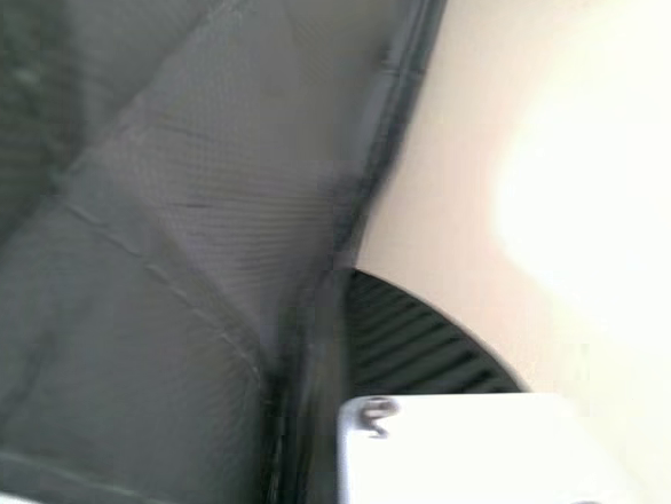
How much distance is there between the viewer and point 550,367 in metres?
0.123

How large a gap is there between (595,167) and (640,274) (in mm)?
40

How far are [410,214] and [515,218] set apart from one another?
36 mm

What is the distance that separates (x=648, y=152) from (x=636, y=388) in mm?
77

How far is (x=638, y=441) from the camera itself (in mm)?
108

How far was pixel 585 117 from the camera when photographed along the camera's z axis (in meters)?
0.158

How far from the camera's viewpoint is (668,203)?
0.435 ft

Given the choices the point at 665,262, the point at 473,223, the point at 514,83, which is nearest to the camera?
the point at 665,262

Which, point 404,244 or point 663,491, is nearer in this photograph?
point 663,491

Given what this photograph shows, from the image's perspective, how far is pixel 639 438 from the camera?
0.108 meters

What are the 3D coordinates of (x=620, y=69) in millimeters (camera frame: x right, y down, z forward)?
(104, -67, 162)

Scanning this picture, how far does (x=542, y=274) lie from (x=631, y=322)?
2.6 centimetres

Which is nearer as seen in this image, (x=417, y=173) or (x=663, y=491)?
(x=663, y=491)

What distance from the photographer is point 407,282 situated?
0.153 metres

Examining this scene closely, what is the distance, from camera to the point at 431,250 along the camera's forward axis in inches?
6.12

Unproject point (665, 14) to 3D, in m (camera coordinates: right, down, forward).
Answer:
(0.124, -0.089, 0.167)

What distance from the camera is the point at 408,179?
171 millimetres

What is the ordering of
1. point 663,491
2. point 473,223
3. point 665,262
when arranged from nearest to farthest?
1. point 663,491
2. point 665,262
3. point 473,223

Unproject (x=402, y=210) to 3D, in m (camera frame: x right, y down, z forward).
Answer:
(0.025, -0.015, 0.167)

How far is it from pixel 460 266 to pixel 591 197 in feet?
0.152

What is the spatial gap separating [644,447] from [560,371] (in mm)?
24

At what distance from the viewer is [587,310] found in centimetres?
12.6

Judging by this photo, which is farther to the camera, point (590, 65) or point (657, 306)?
point (590, 65)
